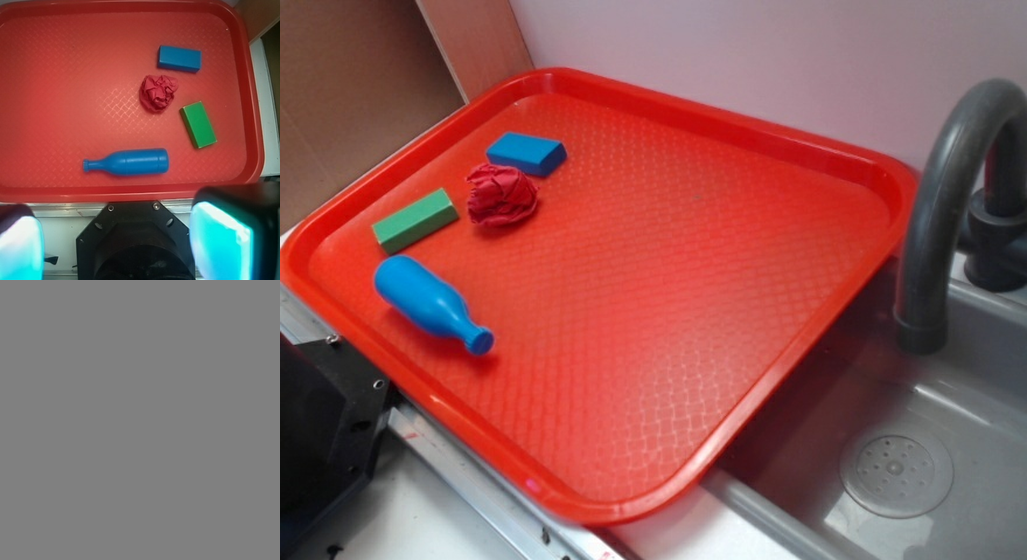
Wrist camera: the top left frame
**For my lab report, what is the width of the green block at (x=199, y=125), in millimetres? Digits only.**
34

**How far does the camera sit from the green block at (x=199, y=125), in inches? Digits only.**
11

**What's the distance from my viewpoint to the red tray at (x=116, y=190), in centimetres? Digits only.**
27

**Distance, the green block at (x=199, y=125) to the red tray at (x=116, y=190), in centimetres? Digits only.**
14

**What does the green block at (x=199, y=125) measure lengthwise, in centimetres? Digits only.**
6

